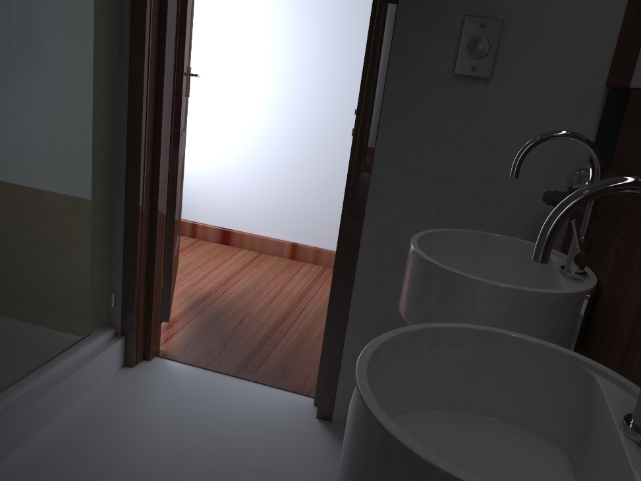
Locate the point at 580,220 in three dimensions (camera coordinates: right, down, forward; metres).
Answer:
(0.70, -0.05, 1.57)

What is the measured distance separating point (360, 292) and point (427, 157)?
0.50 m

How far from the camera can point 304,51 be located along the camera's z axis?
11.1 ft

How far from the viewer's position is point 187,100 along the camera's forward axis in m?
2.70

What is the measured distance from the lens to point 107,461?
1.77 m

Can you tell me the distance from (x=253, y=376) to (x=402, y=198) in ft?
3.24

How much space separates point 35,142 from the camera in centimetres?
167

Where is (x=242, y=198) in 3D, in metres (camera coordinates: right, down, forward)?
(-0.50, -0.27, 3.71)

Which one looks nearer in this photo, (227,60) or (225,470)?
(225,470)

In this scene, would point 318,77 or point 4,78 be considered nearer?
point 4,78

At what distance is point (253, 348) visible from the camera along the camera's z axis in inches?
100

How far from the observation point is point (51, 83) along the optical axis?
168cm

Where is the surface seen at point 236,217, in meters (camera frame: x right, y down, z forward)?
(-0.54, -0.15, 3.76)

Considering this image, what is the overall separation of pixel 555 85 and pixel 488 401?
1.05 meters

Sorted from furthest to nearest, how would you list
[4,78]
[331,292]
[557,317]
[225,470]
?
[331,292] → [225,470] → [4,78] → [557,317]

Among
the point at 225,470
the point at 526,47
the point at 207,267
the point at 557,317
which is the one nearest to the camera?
the point at 557,317

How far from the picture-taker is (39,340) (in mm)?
1856

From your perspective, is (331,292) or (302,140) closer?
(331,292)

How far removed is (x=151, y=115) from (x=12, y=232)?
634 millimetres

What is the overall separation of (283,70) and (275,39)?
0.18m

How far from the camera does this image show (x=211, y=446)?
1903mm

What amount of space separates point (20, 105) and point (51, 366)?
33.7 inches

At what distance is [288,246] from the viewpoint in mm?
3687
